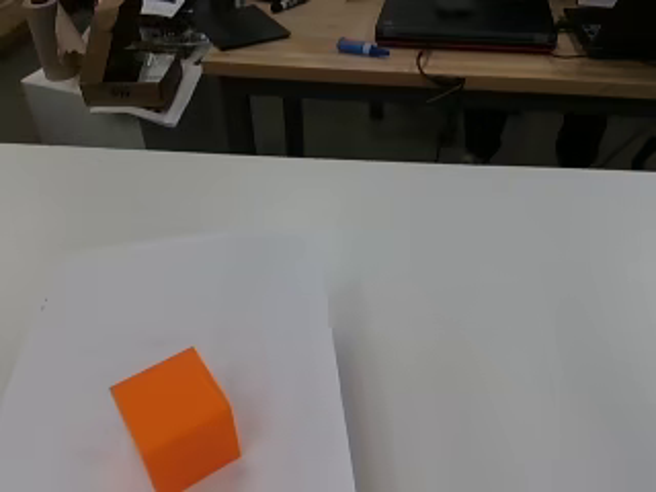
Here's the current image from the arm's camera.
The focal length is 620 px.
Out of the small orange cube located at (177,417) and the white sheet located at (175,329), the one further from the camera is the white sheet.
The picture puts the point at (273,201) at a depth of 71.5 centimetres.
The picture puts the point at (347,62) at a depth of 124.8 centimetres.
